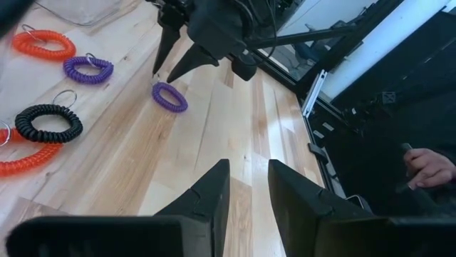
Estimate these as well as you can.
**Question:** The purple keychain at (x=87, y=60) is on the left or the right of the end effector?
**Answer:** Left.

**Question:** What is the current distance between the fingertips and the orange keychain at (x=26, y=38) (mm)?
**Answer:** 298 millimeters.

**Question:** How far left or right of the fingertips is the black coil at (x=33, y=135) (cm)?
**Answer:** Left by 16.6 centimeters.

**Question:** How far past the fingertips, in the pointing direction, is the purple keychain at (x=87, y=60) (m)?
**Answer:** 0.200 meters.

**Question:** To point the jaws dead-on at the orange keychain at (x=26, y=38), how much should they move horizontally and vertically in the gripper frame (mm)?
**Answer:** Left by 234 millimeters, up by 64 millimeters.

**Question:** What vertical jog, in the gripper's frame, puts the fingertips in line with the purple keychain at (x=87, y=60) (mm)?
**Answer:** Up by 40 millimeters.

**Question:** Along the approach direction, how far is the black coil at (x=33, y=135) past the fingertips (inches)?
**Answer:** 2.8 inches.

